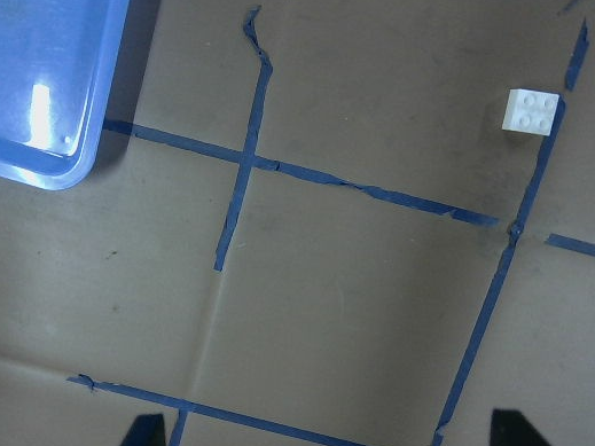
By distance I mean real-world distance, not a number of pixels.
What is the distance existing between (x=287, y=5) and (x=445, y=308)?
288 mm

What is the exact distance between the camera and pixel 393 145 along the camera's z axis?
0.44 metres

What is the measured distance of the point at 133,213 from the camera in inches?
18.01

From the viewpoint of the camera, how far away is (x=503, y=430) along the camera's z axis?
13.6 centimetres

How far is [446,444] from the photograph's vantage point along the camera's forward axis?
0.50 meters

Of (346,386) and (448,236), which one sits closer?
(448,236)

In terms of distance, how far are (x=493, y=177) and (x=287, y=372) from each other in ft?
0.82

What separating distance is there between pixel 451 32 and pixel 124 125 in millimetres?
274

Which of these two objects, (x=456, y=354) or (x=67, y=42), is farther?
(x=456, y=354)

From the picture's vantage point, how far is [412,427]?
19.67 inches

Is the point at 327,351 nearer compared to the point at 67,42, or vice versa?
the point at 67,42

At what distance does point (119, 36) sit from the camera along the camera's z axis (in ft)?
1.30

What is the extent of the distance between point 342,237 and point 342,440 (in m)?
0.20

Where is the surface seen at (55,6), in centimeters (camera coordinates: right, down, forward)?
(-19.2, -17.3, 42.2)

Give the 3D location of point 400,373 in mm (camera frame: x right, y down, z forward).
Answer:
(94, 138, 488)

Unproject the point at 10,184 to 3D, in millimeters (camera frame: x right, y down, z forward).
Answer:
(-246, -34, 453)

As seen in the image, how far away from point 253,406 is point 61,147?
0.29 meters

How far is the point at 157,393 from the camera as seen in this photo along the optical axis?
0.49 meters

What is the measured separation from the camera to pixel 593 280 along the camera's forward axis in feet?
1.54

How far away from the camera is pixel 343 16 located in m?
0.42

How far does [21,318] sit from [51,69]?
0.734 feet
